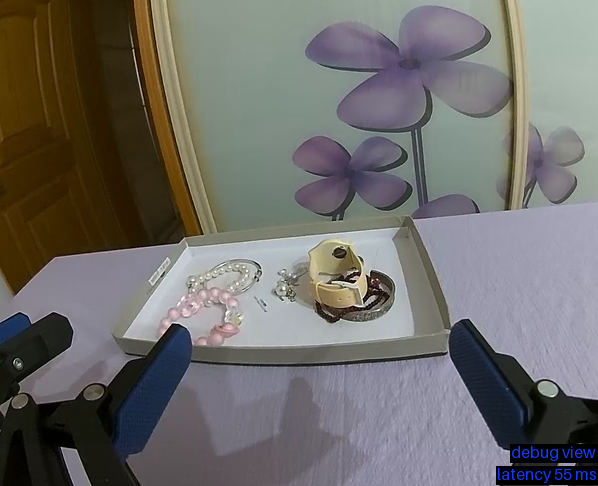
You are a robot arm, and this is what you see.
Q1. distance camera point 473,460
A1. 13 centimetres

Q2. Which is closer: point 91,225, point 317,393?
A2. point 317,393

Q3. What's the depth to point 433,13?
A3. 49 centimetres

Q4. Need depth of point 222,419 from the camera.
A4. 19 centimetres

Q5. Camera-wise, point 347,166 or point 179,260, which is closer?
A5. point 179,260

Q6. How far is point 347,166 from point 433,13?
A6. 42 centimetres

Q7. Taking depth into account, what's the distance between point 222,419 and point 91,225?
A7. 165 centimetres

